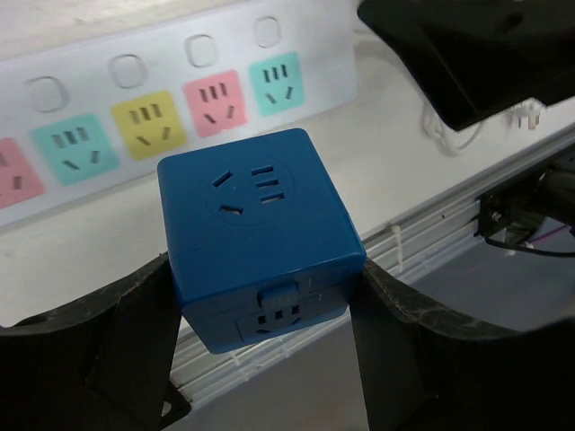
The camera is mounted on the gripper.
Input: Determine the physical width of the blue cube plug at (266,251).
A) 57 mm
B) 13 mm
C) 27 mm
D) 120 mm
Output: A
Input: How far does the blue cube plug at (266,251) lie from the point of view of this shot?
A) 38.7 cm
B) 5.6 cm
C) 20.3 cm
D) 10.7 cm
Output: D
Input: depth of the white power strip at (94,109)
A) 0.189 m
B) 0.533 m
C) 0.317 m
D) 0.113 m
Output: A
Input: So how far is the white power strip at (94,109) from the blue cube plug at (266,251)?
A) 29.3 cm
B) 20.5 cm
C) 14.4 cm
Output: C
